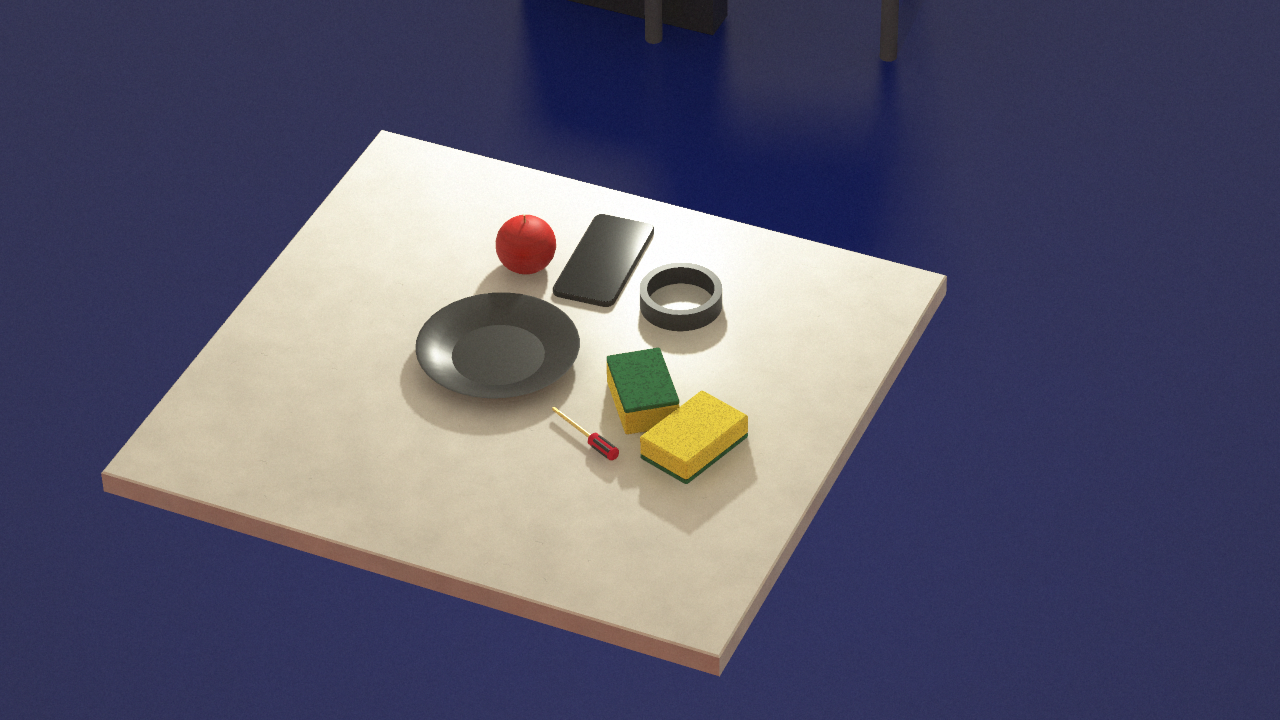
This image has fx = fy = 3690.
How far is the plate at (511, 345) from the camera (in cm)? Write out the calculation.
True size ≈ 18.0 cm
Edge pixels: (416, 345), (579, 345)
Size in the image = 579 - 416 = 163 px
Distance = focal length × true size / size in the image = 3690 × 18.0 / 163 = 407.5 cm
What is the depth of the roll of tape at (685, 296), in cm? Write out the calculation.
True size ≈ 9.2 cm
Edge pixels: (639, 296), (721, 296)
Size in the image = 721 - 639 = 82 px
Distance = focal length × true size / size in the image = 3690 × 9.2 / 82 = 414.0 cm
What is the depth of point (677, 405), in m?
3.974
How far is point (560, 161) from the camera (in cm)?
571.0
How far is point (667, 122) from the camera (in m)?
5.782
